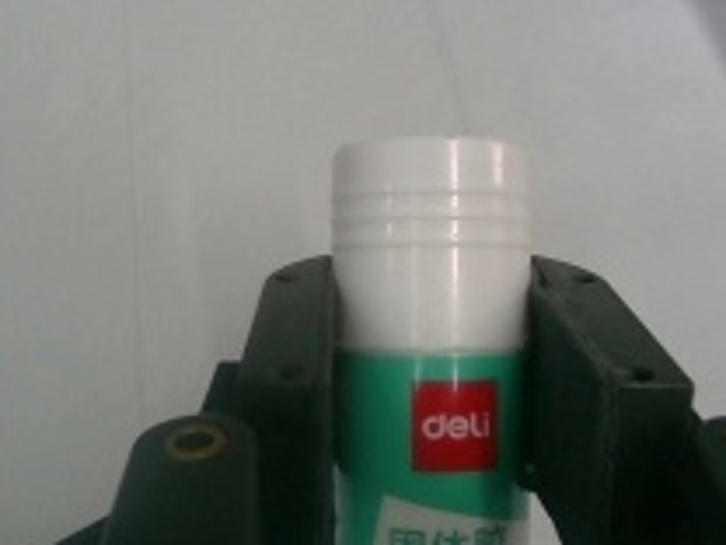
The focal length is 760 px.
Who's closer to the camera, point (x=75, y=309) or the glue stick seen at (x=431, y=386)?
the glue stick seen at (x=431, y=386)
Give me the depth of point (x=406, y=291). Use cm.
8.4 centimetres
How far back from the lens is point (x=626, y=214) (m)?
0.200 metres
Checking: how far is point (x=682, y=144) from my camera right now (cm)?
21.2 centimetres
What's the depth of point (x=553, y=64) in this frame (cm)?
22.4 centimetres
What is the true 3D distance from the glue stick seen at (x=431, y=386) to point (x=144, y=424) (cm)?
10.5 centimetres
